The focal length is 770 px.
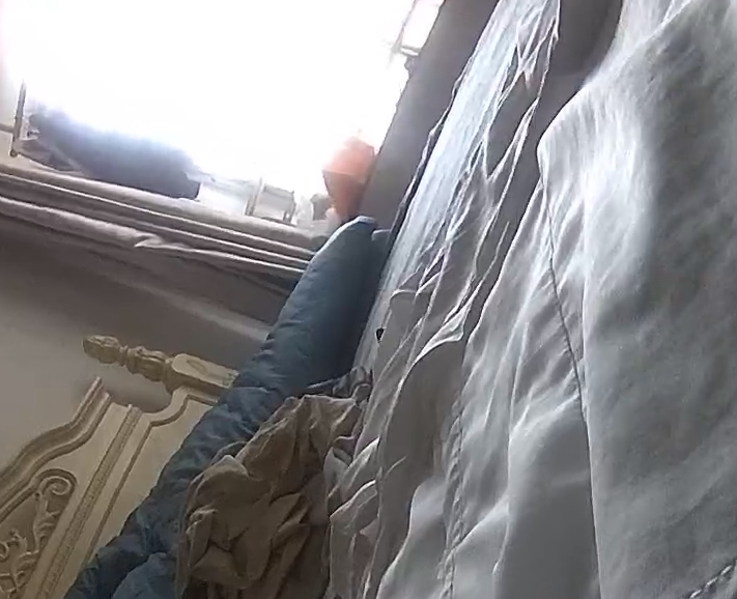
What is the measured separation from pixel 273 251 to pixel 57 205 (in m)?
0.823

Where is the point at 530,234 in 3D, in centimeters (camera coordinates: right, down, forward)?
(6.3, -2.7, 30.3)

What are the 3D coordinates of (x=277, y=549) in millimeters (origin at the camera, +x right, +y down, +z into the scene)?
(-114, 293, 893)

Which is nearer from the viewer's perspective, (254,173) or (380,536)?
(380,536)

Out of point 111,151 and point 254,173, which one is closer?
point 111,151

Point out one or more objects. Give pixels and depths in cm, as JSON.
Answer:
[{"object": "carved headboard", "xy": [18, 563], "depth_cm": 165.8}, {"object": "tan crumpled garment", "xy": [267, 522], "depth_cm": 91.5}]

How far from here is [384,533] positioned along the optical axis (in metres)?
0.386

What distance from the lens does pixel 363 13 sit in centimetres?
295.2

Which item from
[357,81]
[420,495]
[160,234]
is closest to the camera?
[420,495]

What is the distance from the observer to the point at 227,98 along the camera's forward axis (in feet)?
10.317

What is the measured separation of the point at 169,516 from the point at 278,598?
51.4 cm

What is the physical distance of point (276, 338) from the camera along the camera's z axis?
164.4 cm

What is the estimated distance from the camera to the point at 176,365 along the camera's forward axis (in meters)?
2.323

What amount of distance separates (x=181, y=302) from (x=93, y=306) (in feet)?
1.029

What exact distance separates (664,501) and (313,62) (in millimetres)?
3158

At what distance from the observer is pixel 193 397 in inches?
89.89

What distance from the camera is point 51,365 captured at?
229.5 centimetres

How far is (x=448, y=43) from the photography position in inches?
90.66
